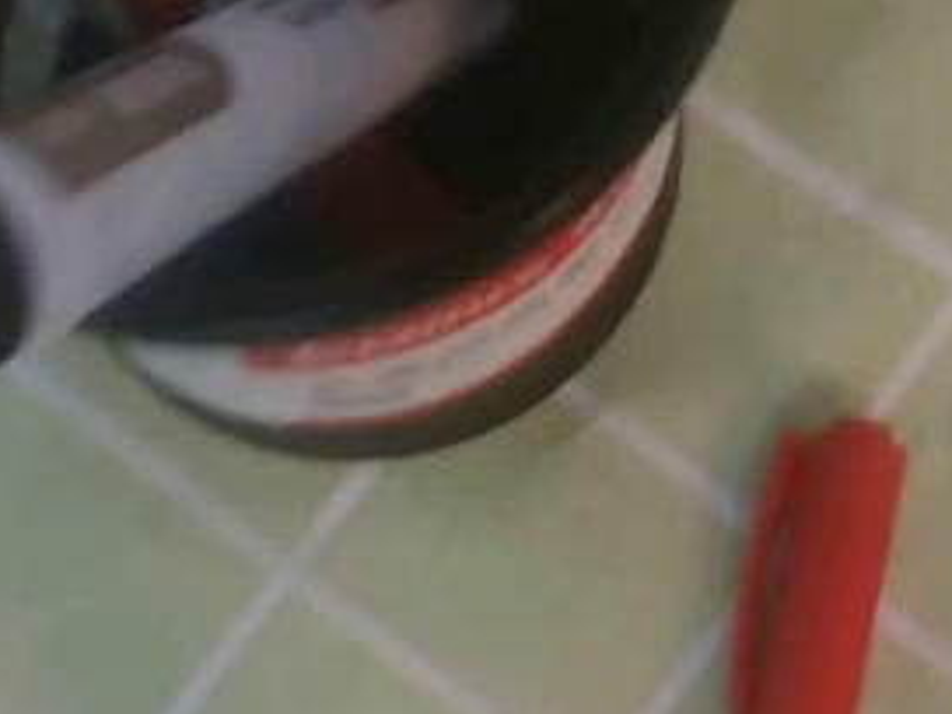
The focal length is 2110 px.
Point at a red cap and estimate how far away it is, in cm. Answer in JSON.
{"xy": [824, 537], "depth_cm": 25.7}
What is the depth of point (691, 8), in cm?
18.1
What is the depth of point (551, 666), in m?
0.267
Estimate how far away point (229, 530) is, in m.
0.273
